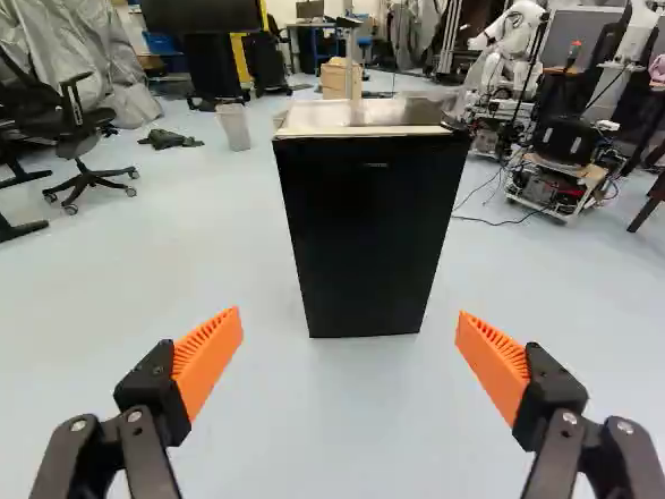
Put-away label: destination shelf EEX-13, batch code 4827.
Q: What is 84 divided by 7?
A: It is 12.
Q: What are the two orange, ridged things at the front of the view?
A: They are the fingers of a gripper.
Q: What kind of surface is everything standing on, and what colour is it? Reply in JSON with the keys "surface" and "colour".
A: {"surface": "floor", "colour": "pale blue-grey"}
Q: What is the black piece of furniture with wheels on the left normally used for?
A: It is normally used for sitting on, such as at a desk.
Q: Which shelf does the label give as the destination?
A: Shelf EEX-13
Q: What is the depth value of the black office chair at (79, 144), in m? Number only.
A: 1.88
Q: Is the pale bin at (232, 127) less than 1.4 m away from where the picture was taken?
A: No.
